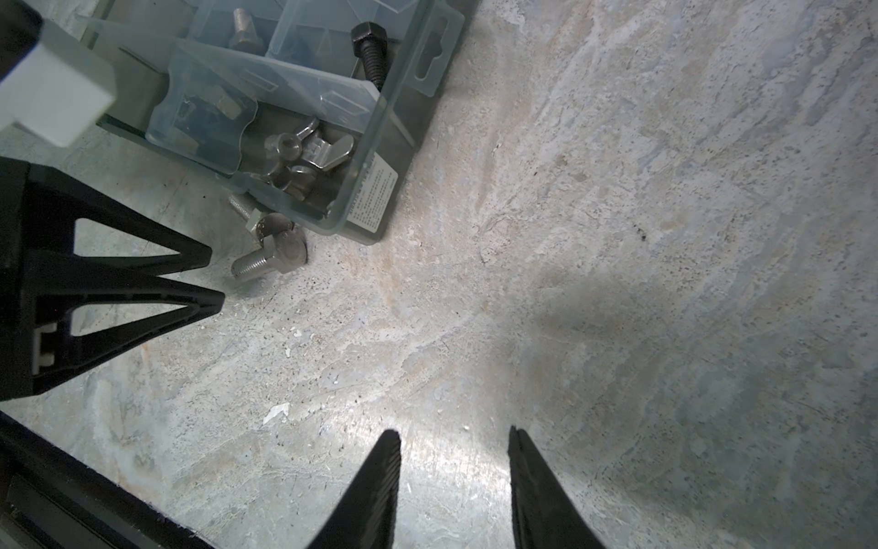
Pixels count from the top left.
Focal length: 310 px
Along the approach axis only, how far from the fingertips to the black screw at [372, 47] (centimetres)? 17.1
In this wrist-cam shot, is the black screw at [372, 47] right of the fingers? Yes or no? No.
